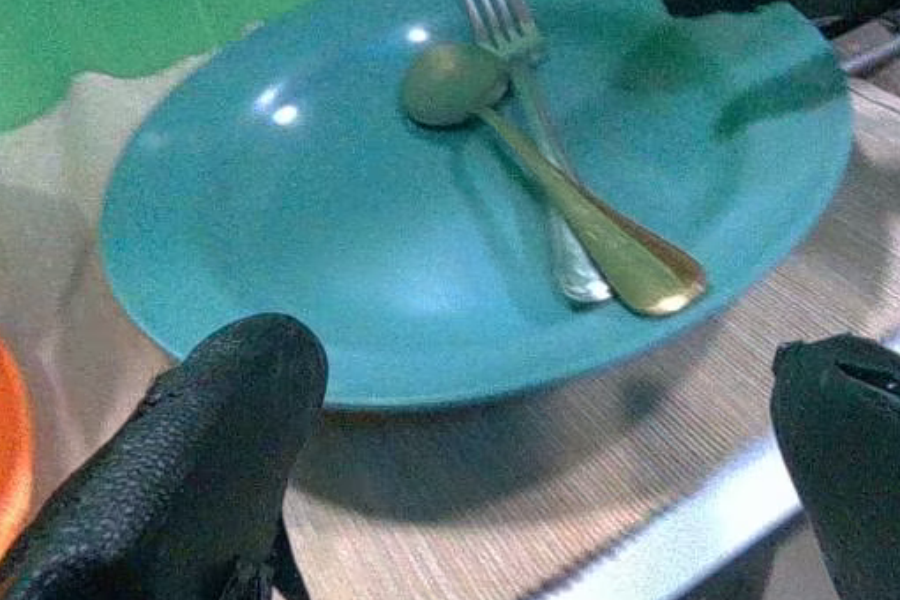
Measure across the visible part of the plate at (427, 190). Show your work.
Real span ≈ 20.6 cm
Edges: (110, 277), (842, 77)
Apparent span = √((842 - 110)² + (277 - 77)²) = 759 px
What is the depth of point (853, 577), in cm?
8.0
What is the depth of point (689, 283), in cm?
16.1
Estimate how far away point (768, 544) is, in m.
0.163
